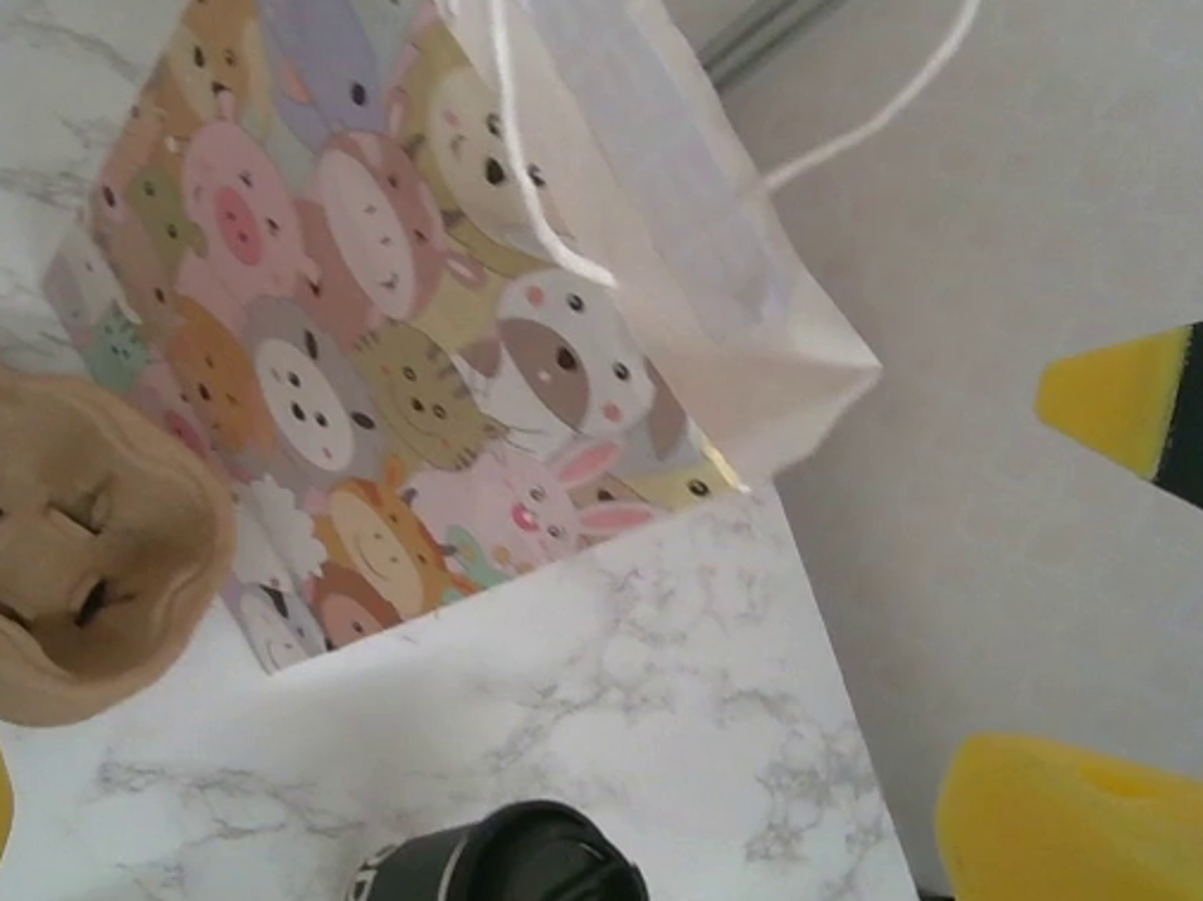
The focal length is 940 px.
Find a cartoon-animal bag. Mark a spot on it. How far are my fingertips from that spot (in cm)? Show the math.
Where the fingertips would meet: at (475, 773), depth ≈ 9.5 cm
Cartoon-animal bag: at (303, 265), depth ≈ 29.2 cm
Forward = object depth − fingertip depth = 29.2 − 9.5 = 19.7 cm
Right of the fingertips ≈ -5.2 cm
Down from the fingertips ≈ -9.7 cm
Straight-line distance = √(forward² + right² + down²) = √(19.7² + (-5.2)² + (-9.7)²) = 22.6 cm
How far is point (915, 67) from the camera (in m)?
0.717
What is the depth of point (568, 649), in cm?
55.2
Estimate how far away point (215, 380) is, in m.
0.353
